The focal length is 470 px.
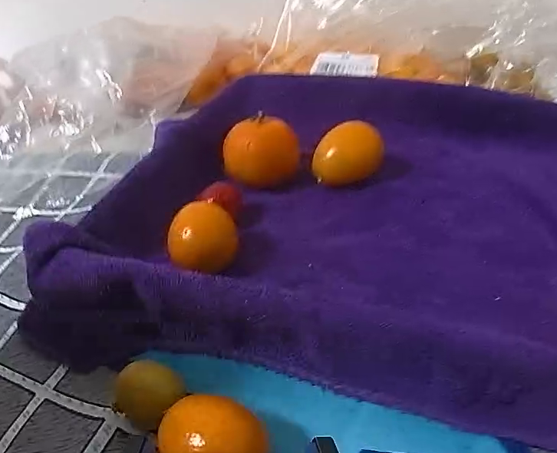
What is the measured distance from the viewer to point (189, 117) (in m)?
0.281

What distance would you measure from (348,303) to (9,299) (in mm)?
185

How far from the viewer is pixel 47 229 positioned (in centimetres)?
19.7

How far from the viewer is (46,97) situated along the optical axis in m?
0.360

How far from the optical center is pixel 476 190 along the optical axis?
241 mm

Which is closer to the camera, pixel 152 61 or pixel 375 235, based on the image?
pixel 375 235

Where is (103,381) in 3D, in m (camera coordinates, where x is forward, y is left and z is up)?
(0.174, 0.070, -0.061)

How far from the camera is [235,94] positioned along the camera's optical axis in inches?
12.41

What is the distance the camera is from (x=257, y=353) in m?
0.160

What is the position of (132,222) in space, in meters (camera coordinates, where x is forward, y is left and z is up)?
(0.224, 0.071, 0.003)

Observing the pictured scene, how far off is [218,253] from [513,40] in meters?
0.295

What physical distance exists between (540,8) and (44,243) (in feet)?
1.267

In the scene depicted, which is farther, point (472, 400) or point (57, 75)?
point (57, 75)

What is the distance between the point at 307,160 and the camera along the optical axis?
10.98 inches

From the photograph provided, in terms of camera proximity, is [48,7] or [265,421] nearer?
[265,421]

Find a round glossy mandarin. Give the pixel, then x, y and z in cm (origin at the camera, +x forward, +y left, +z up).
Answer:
(213, 444), at (12.3, 1.8, -6.1)

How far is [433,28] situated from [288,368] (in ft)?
1.049

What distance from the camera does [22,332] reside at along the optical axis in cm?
20.0
